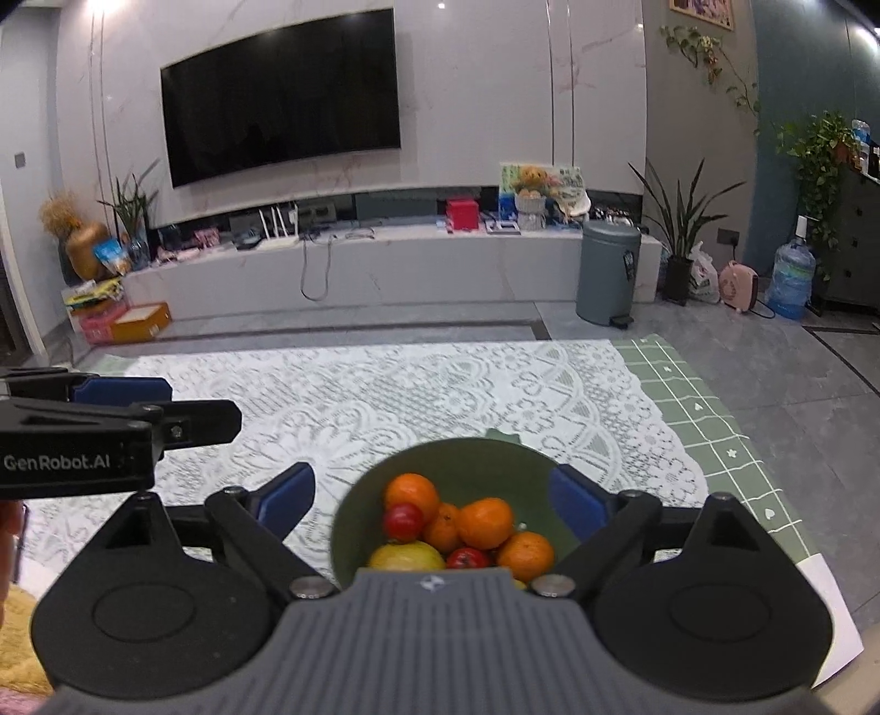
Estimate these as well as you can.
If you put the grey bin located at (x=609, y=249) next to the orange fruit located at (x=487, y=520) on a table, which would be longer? grey bin
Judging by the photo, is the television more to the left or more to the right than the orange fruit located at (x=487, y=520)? left
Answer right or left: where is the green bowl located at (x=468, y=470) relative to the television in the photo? right
